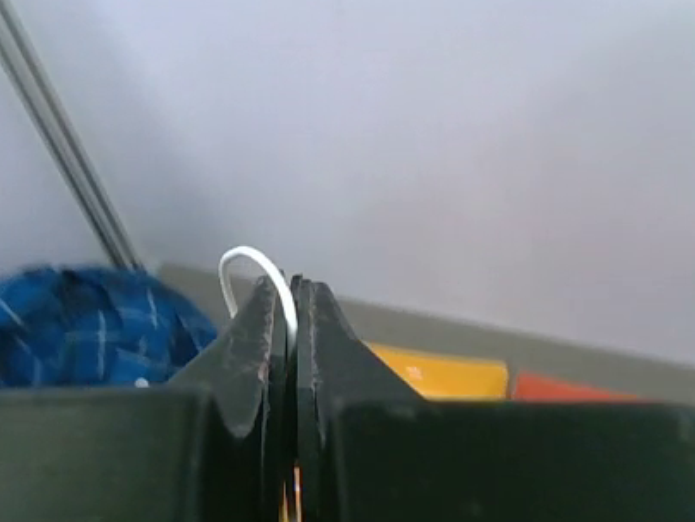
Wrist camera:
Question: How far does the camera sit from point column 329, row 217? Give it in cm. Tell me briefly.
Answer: The camera is separated from point column 329, row 217 by 73.9 cm.

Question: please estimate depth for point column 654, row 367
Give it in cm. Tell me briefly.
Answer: Point column 654, row 367 has a depth from the camera of 70.7 cm.

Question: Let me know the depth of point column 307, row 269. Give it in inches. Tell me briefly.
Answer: The camera is separated from point column 307, row 269 by 31.7 in.

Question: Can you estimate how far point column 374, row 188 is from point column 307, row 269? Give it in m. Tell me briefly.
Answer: The straight-line distance between point column 307, row 269 and point column 374, row 188 is 0.165 m.

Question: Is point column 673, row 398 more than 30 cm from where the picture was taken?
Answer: Yes.

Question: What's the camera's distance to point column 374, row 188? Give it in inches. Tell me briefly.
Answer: The depth of point column 374, row 188 is 26.9 in.

